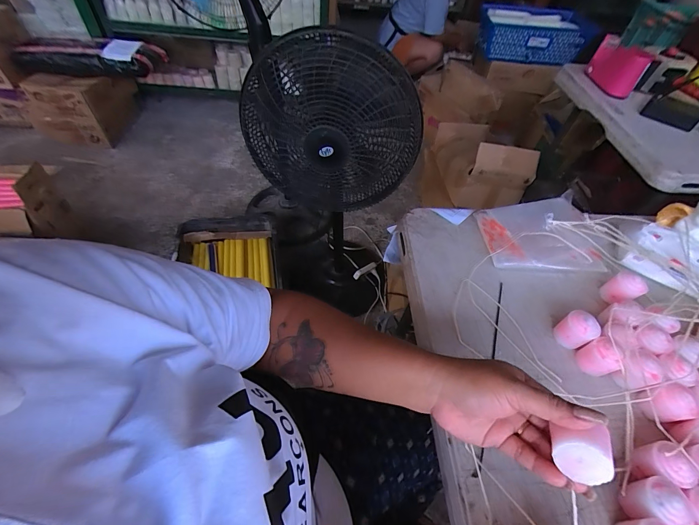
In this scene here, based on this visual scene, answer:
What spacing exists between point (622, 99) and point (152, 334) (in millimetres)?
1278

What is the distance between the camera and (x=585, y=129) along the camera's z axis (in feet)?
5.41

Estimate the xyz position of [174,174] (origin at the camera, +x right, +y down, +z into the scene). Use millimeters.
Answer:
(-938, -472, 1708)

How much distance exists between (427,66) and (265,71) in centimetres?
209.4

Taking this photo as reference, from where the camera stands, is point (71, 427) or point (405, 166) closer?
point (71, 427)

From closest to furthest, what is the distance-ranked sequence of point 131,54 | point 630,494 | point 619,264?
point 630,494 < point 619,264 < point 131,54

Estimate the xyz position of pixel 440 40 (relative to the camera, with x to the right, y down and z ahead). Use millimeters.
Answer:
(612, -1496, 2144)

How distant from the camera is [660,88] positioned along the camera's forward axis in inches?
36.43

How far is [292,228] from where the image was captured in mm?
1472

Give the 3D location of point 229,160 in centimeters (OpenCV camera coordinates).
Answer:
(-68.2, -58.4, 181.5)

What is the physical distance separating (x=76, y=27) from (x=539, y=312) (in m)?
2.49

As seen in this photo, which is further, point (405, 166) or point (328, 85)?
point (405, 166)

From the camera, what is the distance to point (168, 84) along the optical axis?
78.77 inches

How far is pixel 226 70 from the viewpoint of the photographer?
6.160ft

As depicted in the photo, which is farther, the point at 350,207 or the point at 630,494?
the point at 350,207

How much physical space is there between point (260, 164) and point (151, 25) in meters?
1.51

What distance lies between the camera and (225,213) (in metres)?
1.57

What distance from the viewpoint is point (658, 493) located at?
0.933ft

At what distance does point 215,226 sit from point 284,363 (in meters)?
1.09

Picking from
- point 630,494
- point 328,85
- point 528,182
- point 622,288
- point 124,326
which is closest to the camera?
point 124,326

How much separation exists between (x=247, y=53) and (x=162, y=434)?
2159mm

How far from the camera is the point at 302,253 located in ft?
4.68

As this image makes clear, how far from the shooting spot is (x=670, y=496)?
0.28m
